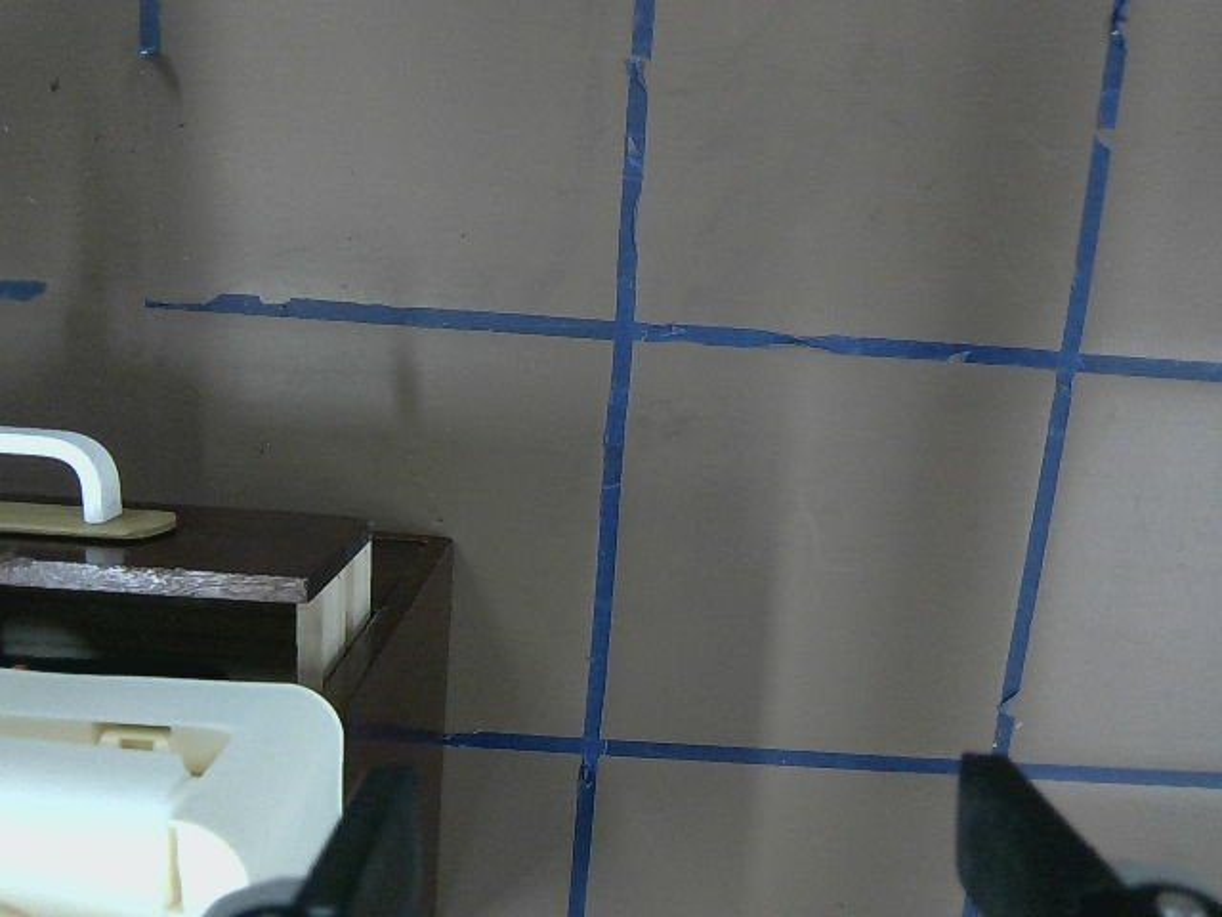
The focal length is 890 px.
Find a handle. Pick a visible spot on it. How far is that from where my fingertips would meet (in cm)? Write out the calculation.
Where the fingertips would meet: pixel (680, 778), depth: about 16.0 cm
Handle: pixel (96, 469), depth: about 35.6 cm
Ahead = object depth - fingertip depth = 35.6 - 16.0 = 19.6 cm
Right of the fingertips: about -22.0 cm
Down from the fingertips: about -5.3 cm
Straight-line distance = sqrt(ahead^2 + right^2 + down^2) = sqrt(19.6^2 + (-22.0)^2 + (-5.3)^2) = 29.9 cm
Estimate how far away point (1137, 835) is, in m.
0.531
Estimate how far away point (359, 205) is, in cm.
45.2
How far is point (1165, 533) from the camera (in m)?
0.493
